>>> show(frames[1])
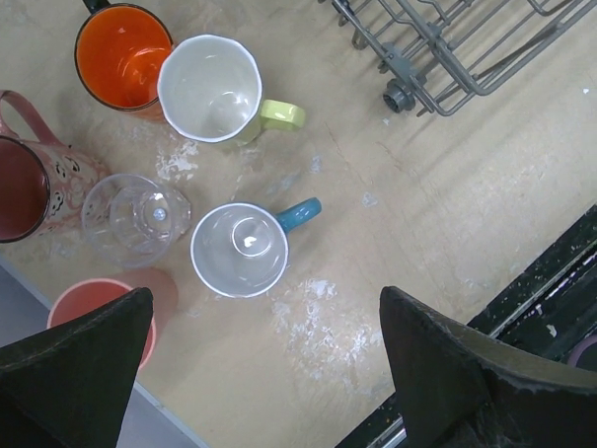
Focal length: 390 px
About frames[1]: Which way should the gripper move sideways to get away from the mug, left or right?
Right
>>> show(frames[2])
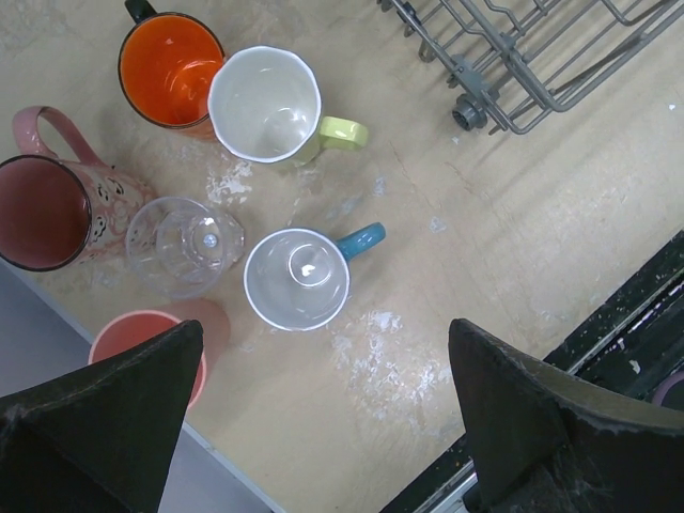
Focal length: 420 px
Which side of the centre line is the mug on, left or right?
Left
